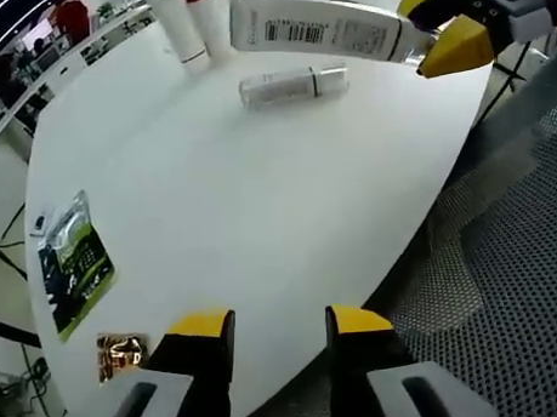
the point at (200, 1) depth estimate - 27 centimeters
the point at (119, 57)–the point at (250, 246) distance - 80 centimeters
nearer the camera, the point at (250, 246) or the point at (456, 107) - the point at (250, 246)
